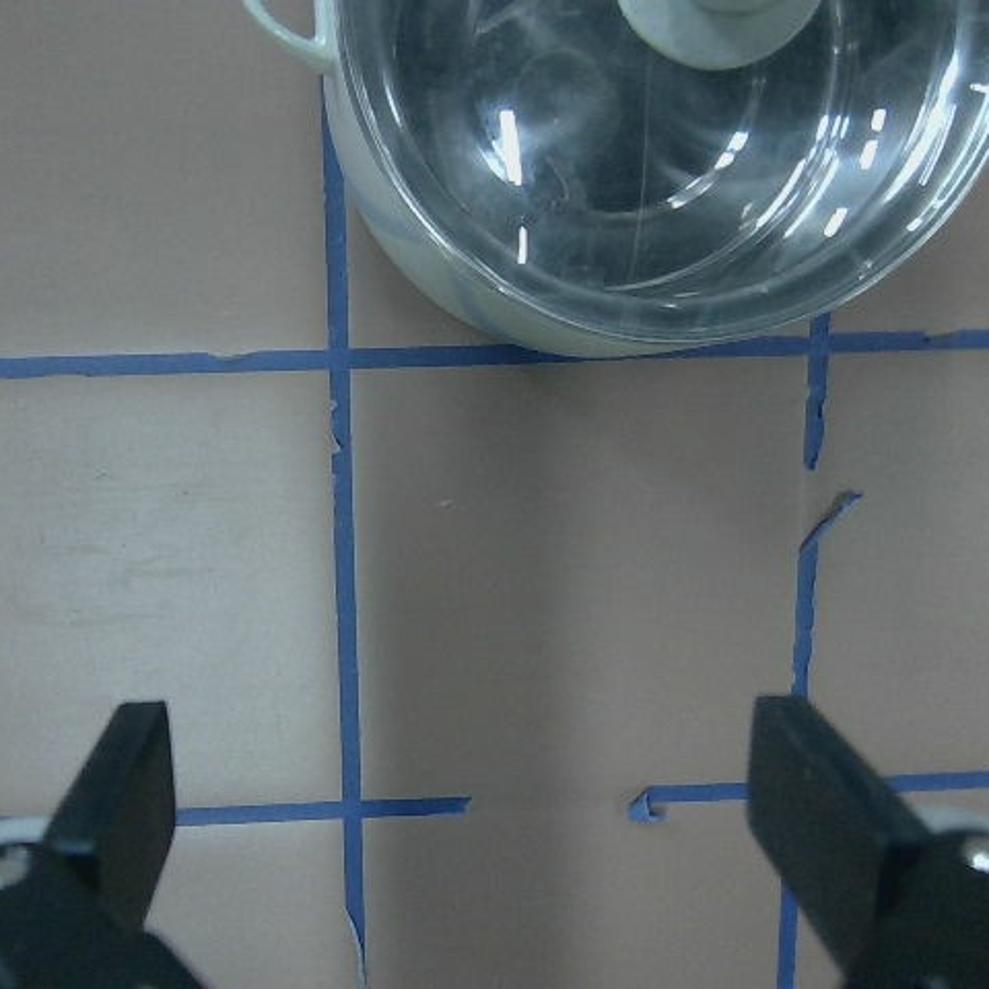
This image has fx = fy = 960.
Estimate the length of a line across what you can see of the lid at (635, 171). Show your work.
Real span ≈ 21.4 cm
Endpoints: (384, 171), (977, 171)
Apparent span = 977 - 384 = 593 px
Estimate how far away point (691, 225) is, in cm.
40.0
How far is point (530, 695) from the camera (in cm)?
49.1
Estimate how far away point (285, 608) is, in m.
0.482
